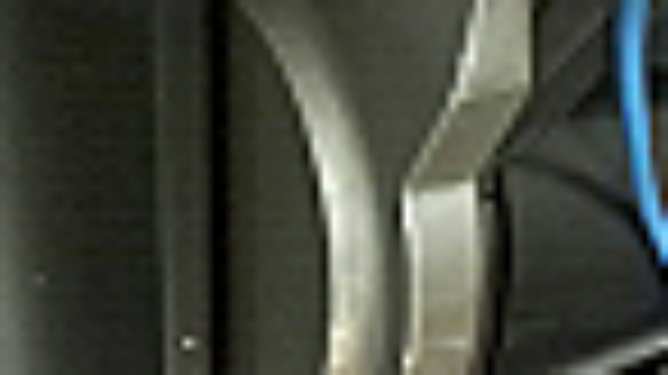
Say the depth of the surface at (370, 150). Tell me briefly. 15 centimeters, roughly.
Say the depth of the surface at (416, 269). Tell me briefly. 14 centimeters, roughly.
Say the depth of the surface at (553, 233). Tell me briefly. 15 centimeters, roughly.
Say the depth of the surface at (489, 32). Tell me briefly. 12 centimeters, roughly.
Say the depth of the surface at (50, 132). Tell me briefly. 19 centimeters, roughly.
